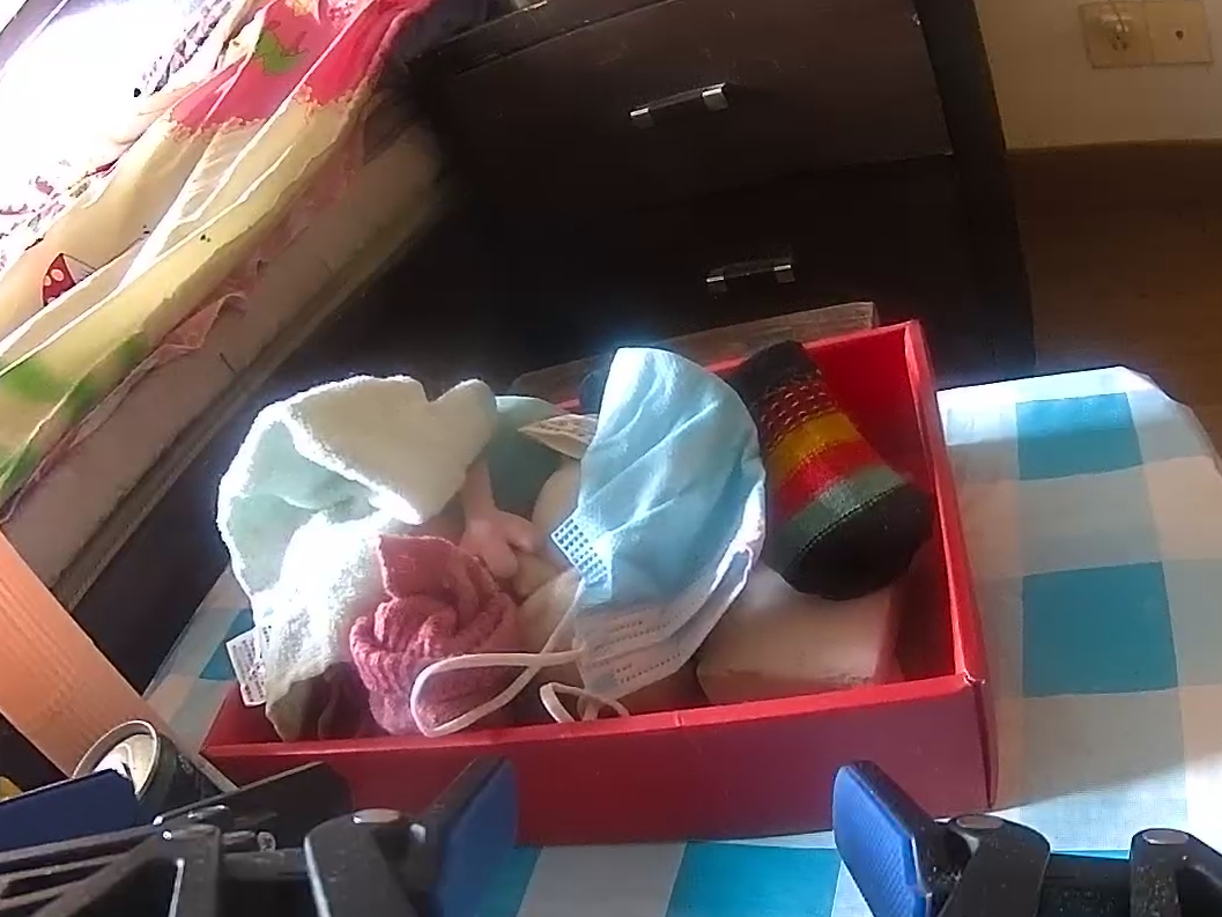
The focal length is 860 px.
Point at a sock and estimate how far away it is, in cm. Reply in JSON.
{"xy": [849, 527], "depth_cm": 26.1}
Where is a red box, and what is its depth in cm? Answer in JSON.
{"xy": [746, 767], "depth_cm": 24.7}
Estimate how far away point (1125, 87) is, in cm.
86.7
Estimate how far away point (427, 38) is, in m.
0.74
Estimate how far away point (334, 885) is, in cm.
7.8
